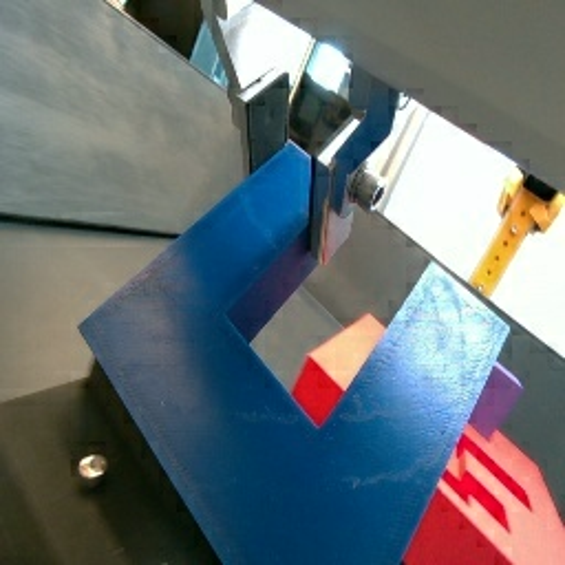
[INFO] range the surface at (380, 232) to the surface at (98, 413): 47 cm
[INFO] the surface at (515, 345) camera depth: 48 cm
[INFO] camera depth of the surface at (380, 232): 55 cm
[INFO] the surface at (47, 343) camera distance: 21 cm
[INFO] the surface at (243, 237) vs the surface at (371, 261) nearer camera: The surface at (243, 237)
[INFO] the surface at (515, 345) to the surface at (371, 261) dist: 22 cm
